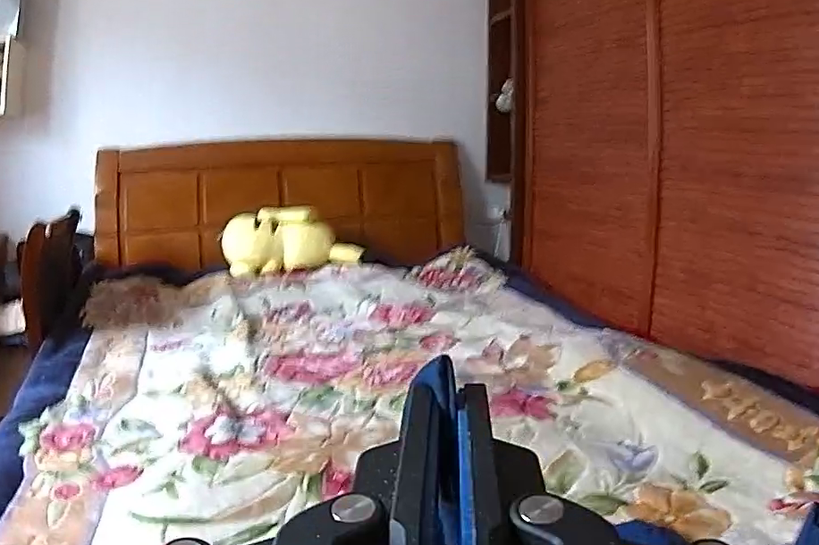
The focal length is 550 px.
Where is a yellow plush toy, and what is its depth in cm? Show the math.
Position in the image: (272, 239)
Opposite edges: (222, 246), (333, 232)
Size in the image = sqrt((333 - 222)**2 + (246 - 232)**2) = 112 px
Real size ~ 37.5 cm
Depth = focal length * real size / size in the image = 550 * 37.5 / 112 = 184.2 cm
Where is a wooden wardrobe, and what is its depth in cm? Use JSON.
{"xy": [729, 70], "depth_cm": 107.6}
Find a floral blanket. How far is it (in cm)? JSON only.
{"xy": [222, 405], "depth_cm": 93.6}
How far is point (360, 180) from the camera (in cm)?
209.6
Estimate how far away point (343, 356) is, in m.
1.237
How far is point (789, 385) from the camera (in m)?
0.890
